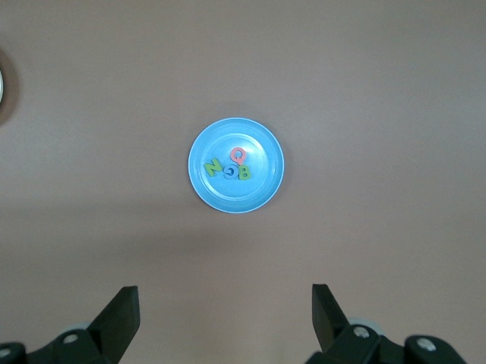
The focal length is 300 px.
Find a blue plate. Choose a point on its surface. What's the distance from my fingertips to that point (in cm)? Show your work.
Where the fingertips would meet: at (225, 290), depth ~ 16.4 cm
Blue plate: at (235, 155), depth ~ 61.9 cm
Forward = object depth - fingertip depth = 61.9 - 16.4 = 45.5 cm
Right of the fingertips ~ -0.8 cm
Down from the fingertips ~ -11.7 cm
Straight-line distance = sqrt(forward**2 + right**2 + down**2) = sqrt(45.5**2 + (-0.8)**2 + (-11.7)**2) = 47.0 cm
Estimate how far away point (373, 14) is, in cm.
60.2
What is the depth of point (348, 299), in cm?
65.6
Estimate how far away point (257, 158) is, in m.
0.620
